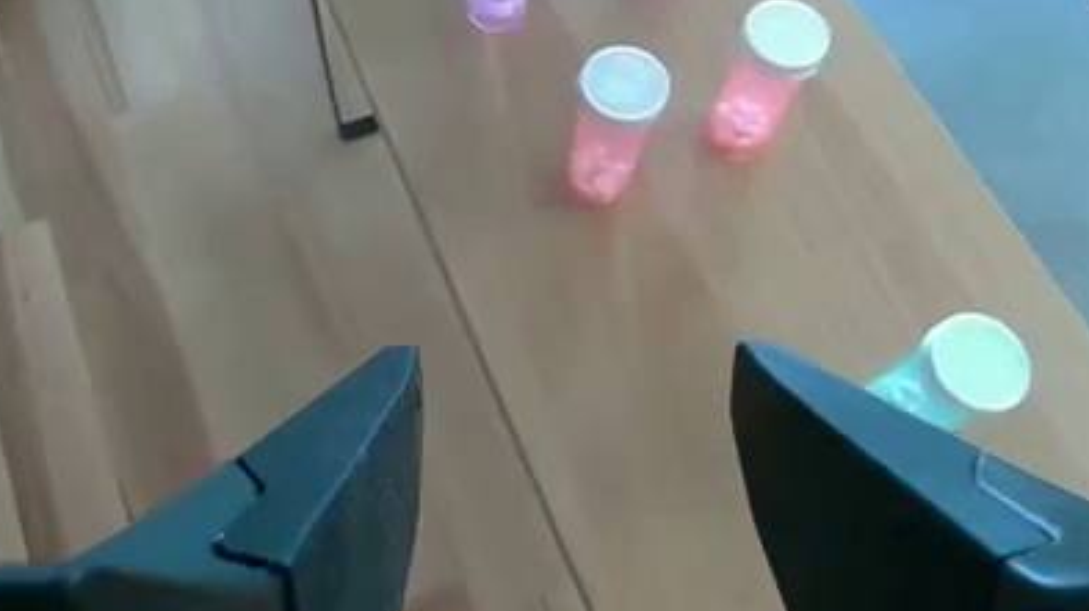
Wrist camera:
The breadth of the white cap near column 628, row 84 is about 26 millimeters.
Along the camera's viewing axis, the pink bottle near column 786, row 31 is 278 millimeters out.
